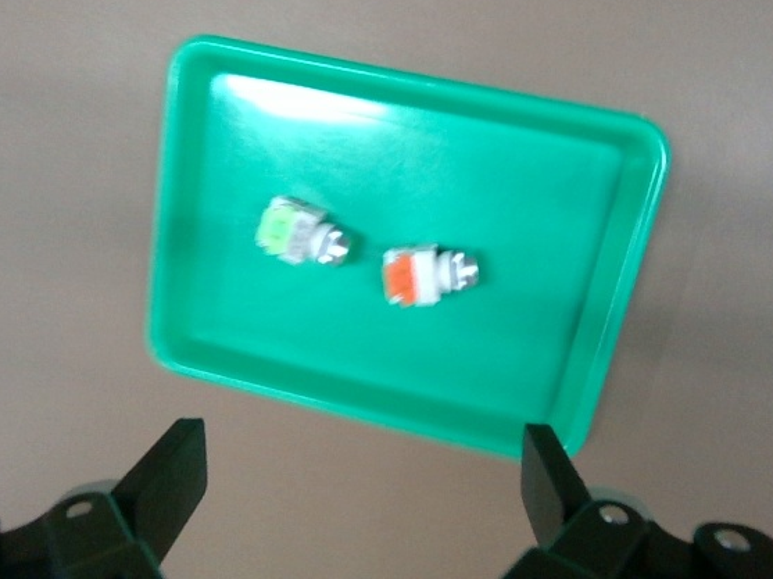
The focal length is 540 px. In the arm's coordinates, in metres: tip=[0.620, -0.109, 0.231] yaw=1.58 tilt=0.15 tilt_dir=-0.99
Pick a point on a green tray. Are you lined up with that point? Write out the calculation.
Green tray: pixel (543, 186)
Spot straight below the gripper: (422, 290)
Error right in the image ≈ 0.083 m
Error up in the image ≈ 0.068 m
Image right, in the arm's axes = (cos(yaw), sin(yaw)) = (cos(1.58), sin(1.58)) = (-0.009, 1.000)
Image up, in the arm's axes = (-sin(yaw), cos(yaw)) = (-1.000, -0.009)
Move = error right * image right + error up * image up = 0.083 * (-0.009, 1.000) + 0.068 * (-1.000, -0.009) = (-0.069, 0.082) m
Goal = tip + move = (0.620, -0.109) + (-0.069, 0.082) = (0.551, -0.027) m
Distance to move = sqrt((-0.069)^2 + 0.082^2) = 0.107 m
Lined up (within 0.02 m)? 0.107 >= 0.02, so no
